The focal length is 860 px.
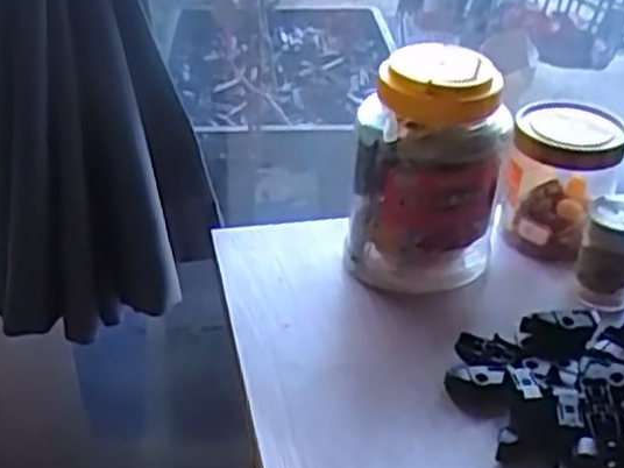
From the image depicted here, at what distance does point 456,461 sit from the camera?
1.730 ft

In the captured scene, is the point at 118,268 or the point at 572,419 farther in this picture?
the point at 118,268

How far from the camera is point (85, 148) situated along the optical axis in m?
0.638

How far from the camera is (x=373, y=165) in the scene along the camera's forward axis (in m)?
0.619

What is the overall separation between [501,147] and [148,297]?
0.323m

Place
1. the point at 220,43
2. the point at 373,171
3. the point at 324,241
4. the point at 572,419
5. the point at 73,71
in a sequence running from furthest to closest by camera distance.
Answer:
1. the point at 220,43
2. the point at 324,241
3. the point at 373,171
4. the point at 73,71
5. the point at 572,419

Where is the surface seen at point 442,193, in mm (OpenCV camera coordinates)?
(94, -29, 614)

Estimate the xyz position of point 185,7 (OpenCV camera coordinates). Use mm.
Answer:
(-207, -371, 1407)

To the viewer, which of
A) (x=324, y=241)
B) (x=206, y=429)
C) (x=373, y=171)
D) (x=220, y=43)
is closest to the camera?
(x=373, y=171)

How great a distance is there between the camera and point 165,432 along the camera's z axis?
1.392 m

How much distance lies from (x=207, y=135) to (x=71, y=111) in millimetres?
594

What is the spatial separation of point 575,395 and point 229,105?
0.932m

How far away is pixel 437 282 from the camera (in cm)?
66.3

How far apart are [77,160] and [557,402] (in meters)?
0.387

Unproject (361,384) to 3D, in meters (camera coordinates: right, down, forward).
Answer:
(0.034, 0.104, 0.589)

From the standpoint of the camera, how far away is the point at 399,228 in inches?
25.05

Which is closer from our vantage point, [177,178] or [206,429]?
[177,178]

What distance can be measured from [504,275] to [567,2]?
1.388 m

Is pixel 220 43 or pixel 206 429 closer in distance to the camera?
pixel 206 429

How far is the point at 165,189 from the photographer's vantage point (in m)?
0.740

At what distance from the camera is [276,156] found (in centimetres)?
122.5

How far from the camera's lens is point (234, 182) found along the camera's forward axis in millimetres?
1190

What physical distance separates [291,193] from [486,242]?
582 millimetres
